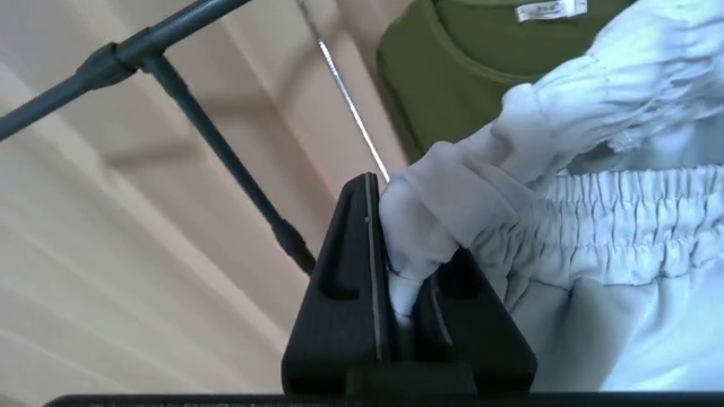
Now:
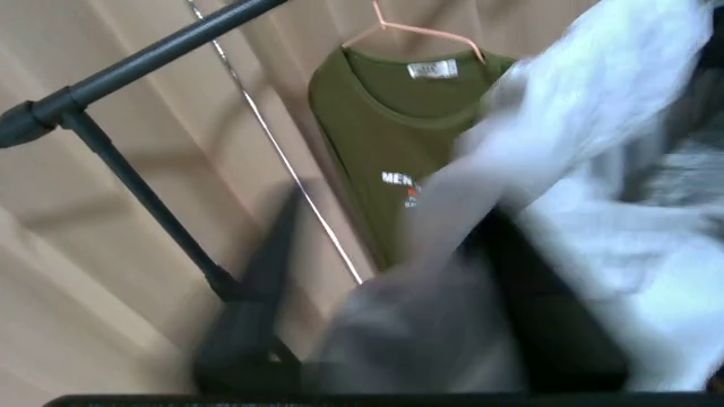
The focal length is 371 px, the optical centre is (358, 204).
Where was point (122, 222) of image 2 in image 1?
[193, 165]
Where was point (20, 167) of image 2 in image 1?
[105, 108]
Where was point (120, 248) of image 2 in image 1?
[191, 191]
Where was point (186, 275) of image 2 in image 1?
[253, 225]
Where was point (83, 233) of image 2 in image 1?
[159, 174]
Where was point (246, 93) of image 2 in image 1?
[320, 39]
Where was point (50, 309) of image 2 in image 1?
[131, 241]
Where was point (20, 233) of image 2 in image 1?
[105, 171]
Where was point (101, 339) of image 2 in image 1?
[173, 273]
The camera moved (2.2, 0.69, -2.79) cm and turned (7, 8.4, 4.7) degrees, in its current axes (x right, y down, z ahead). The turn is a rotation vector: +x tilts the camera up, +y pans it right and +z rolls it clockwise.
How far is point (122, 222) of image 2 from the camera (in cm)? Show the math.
In image 1: (193, 165)
Lens distortion: small
Corrected for the turn = (193, 165) rotated by (-7, -8.4, -4.7) degrees = (122, 226)
Shift in y = 226 - 222 = 4 px, too small to triangulate
Depth ≈ 58.4 cm
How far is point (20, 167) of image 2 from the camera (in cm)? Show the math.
In image 1: (105, 108)
Lens distortion: small
Corrected for the turn = (105, 108) rotated by (-7, -8.4, -4.7) degrees = (17, 172)
Shift in y = 172 - 167 = 5 px, too small to triangulate
Depth ≈ 50.8 cm
